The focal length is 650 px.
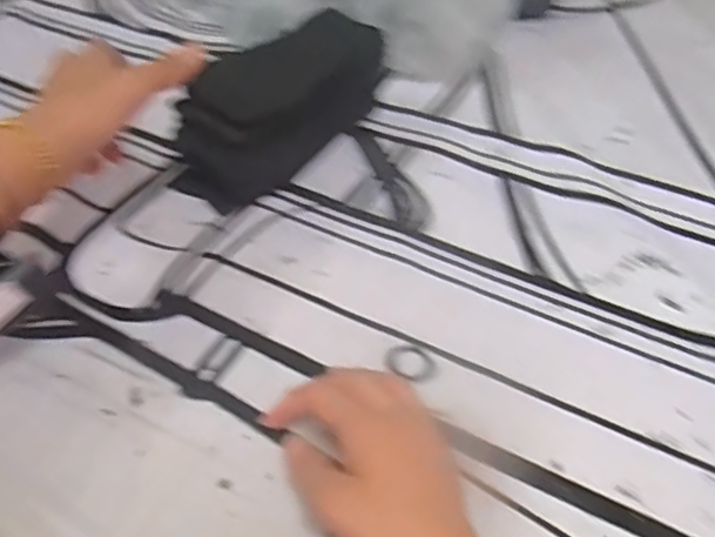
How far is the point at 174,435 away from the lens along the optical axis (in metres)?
0.368

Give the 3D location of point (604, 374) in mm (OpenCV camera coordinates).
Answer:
(152, 67, 415)

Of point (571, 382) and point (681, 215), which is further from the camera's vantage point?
point (681, 215)

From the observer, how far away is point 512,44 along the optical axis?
670mm

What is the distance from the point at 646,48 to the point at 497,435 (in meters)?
0.516

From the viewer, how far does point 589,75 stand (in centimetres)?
65.6

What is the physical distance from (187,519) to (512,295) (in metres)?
0.265

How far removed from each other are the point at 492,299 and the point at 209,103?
0.250 meters

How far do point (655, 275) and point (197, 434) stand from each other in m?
0.334

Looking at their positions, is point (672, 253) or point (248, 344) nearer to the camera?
point (248, 344)

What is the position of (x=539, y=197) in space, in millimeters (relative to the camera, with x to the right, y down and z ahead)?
(143, -54, 545)

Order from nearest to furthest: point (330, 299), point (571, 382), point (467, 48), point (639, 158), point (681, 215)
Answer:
point (571, 382)
point (330, 299)
point (681, 215)
point (639, 158)
point (467, 48)

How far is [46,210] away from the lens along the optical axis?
0.497m

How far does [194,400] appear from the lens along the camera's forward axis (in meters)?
0.387

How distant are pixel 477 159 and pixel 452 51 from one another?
0.151 metres

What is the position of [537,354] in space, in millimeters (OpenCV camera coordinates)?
(113, 56, 425)

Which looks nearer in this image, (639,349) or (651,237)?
(639,349)

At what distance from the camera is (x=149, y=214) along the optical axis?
1.710 feet

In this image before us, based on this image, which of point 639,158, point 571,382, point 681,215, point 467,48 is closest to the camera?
point 571,382

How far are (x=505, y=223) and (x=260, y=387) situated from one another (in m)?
0.238

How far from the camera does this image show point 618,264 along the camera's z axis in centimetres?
49.2

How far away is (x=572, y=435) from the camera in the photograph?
386 mm

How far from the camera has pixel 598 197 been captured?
54.6cm
